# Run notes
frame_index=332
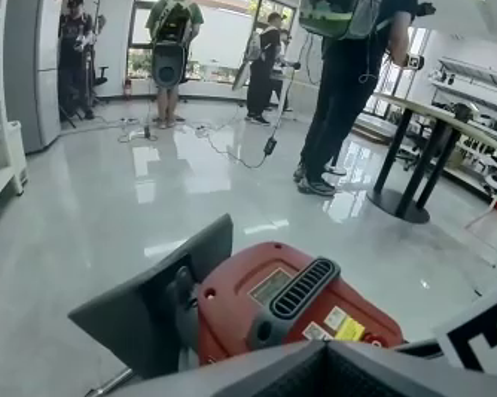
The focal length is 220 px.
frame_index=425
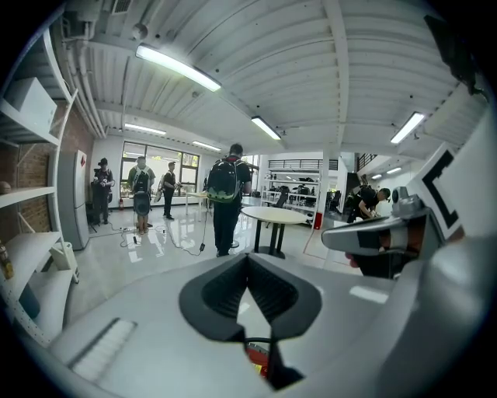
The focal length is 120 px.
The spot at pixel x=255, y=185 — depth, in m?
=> Somewhere near 5.874 m.
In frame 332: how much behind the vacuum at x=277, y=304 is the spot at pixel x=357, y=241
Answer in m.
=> Looks like 0.836 m.
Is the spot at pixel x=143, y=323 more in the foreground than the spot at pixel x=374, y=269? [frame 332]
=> yep
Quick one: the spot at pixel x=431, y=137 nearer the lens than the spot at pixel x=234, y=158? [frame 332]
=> yep
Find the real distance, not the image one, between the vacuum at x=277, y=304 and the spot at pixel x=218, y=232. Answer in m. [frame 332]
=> Best guess: 0.200 m.
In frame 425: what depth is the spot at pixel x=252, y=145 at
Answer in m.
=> Approximately 4.487 m.
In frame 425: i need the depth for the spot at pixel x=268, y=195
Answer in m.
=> Around 4.386 m.
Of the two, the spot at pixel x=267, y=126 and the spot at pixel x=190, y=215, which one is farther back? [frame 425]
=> The spot at pixel x=190, y=215 sits farther back.
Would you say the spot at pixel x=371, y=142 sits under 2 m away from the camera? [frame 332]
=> nope
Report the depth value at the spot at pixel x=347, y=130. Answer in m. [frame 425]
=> Roughly 2.248 m from the viewpoint.
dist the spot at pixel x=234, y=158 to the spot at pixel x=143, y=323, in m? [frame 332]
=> I get 1.702 m.
